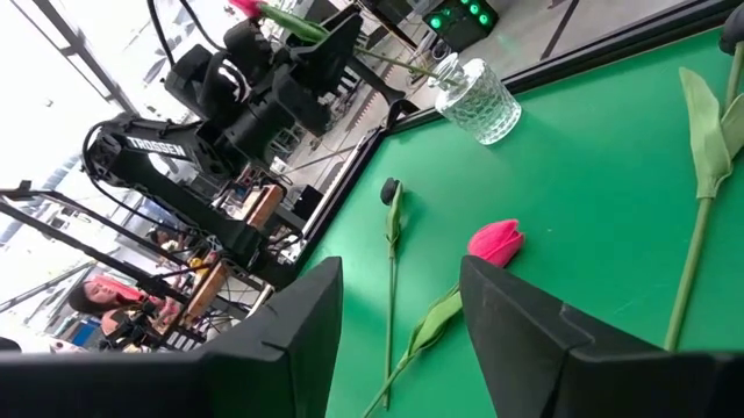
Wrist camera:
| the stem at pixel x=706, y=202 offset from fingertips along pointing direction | 4.4in |
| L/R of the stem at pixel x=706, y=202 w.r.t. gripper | right |
